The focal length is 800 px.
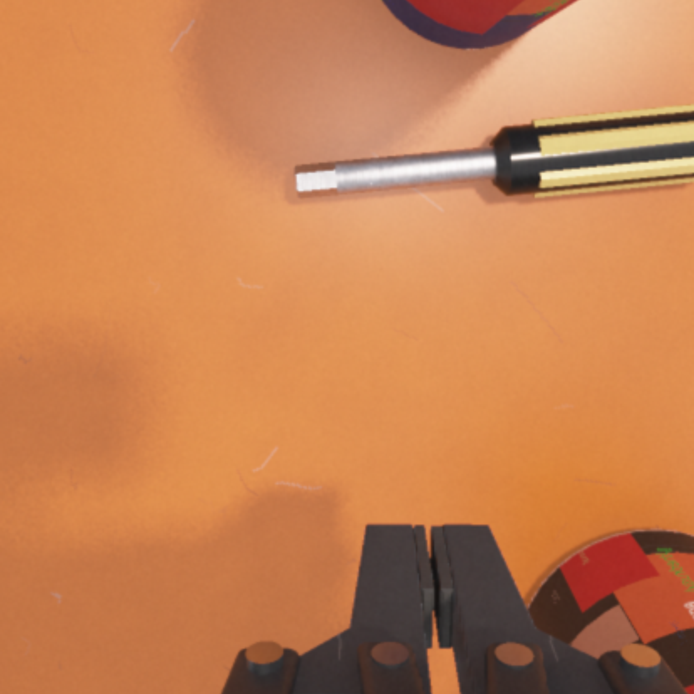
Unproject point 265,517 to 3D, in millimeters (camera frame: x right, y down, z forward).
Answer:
(-24, 49, 230)

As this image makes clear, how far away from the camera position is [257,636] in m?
0.24

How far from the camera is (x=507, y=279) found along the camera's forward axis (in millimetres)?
213

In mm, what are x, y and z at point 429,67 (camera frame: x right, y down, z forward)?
(21, -70, 200)

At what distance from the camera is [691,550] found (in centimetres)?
21.5

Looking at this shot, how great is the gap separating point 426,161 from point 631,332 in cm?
7.5

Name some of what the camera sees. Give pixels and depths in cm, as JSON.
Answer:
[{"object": "screwdriver", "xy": [555, 156], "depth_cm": 18.8}]

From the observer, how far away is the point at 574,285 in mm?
213

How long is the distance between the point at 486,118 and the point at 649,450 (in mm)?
104

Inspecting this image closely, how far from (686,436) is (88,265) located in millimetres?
172

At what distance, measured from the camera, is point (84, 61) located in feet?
0.66

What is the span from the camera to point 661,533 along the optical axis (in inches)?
8.80

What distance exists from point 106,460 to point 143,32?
114 millimetres

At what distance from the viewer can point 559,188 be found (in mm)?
194

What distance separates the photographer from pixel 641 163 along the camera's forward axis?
0.620 ft
